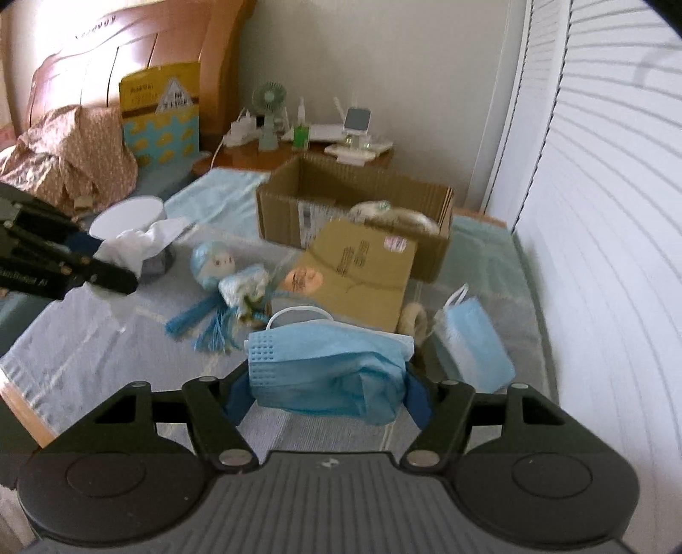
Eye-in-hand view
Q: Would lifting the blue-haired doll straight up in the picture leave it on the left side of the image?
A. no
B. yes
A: B. yes
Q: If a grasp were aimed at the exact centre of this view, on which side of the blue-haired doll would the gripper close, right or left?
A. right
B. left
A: A. right
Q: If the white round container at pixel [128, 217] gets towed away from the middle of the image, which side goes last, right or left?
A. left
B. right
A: B. right
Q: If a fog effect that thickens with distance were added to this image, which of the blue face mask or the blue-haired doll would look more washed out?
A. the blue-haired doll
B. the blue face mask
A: A. the blue-haired doll
